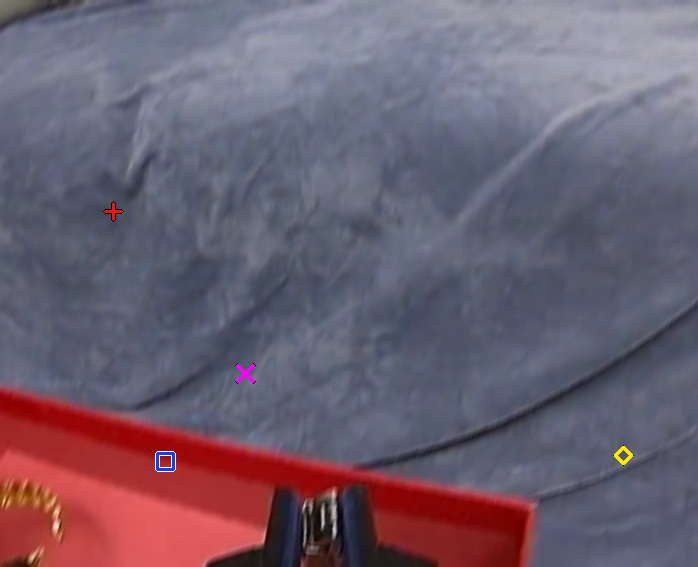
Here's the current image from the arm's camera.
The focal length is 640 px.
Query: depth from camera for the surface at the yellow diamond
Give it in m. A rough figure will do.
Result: roughly 0.57 m
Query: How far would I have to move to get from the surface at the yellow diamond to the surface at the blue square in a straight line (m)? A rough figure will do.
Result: roughly 0.50 m
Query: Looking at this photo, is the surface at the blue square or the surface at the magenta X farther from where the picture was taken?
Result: the surface at the magenta X
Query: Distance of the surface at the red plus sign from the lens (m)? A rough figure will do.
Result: roughly 0.70 m
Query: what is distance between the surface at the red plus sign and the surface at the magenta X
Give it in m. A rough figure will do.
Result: roughly 0.24 m
